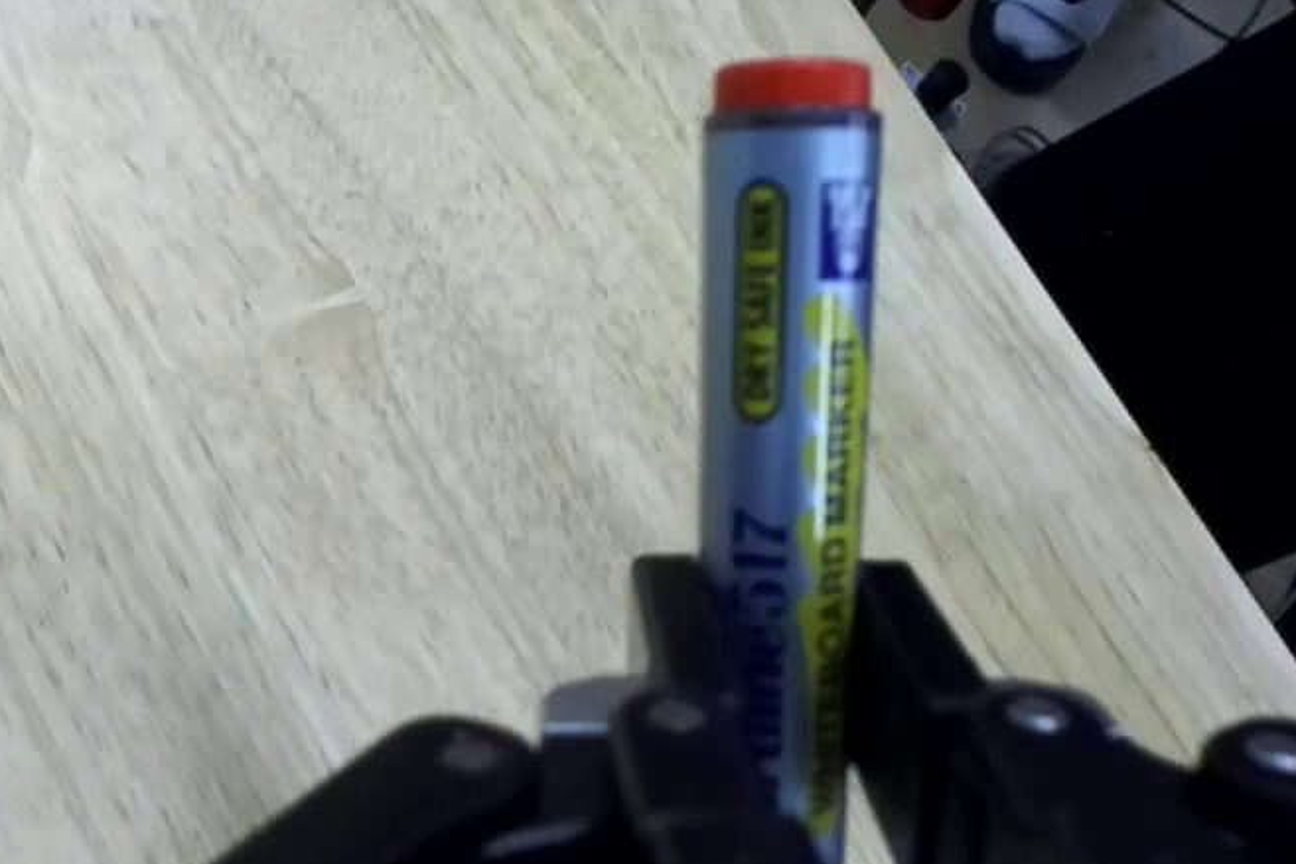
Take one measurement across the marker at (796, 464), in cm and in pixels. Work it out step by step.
True size ~ 1.7 cm
Edge pixels: (702, 459), (864, 468)
Apparent size = sqrt((864 - 702)**2 + (468 - 459)**2) = 162 px
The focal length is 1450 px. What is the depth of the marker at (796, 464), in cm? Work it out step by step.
Distance = focal length * true size / apparent size = 1450 * 1.7 / 162 = 15.2 cm
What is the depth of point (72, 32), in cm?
34.4
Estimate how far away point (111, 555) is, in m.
0.30
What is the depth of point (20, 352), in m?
0.31
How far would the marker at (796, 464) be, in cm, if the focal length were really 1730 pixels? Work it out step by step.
Distance = focal length * true size / apparent size = 1730 * 1.7 / 162 = 18.2 cm
